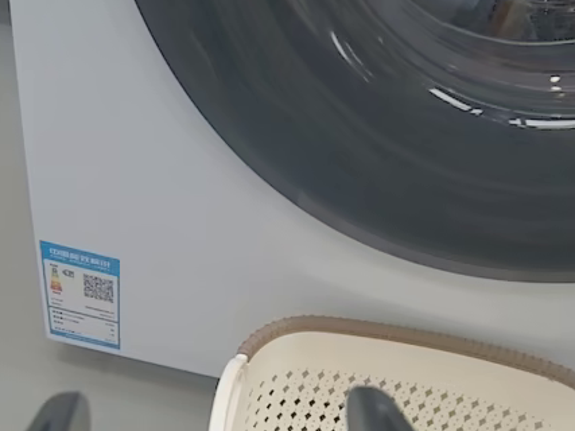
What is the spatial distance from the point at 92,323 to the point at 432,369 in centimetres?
27.0

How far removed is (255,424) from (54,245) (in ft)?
0.666

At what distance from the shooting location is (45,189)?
45.0 cm

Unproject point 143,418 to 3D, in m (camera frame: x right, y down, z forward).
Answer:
(-0.117, 0.165, 0.517)

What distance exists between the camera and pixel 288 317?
478 mm

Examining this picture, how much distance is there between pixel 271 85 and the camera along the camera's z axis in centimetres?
37.5

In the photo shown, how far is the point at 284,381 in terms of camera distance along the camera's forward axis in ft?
1.598

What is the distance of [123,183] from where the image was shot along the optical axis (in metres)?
0.454

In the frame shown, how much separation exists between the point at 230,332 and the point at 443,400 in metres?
0.168

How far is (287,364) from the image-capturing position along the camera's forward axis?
1.583ft

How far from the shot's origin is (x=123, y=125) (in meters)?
0.430

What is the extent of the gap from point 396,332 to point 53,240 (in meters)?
0.259

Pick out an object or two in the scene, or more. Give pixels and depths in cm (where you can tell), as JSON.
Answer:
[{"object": "washing machine door", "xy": [286, 131]}, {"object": "blue sticker", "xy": [80, 295], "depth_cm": 51.3}]

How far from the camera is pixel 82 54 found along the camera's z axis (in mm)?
402

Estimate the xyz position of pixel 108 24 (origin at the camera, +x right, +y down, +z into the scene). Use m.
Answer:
(-0.105, -0.111, 0.390)
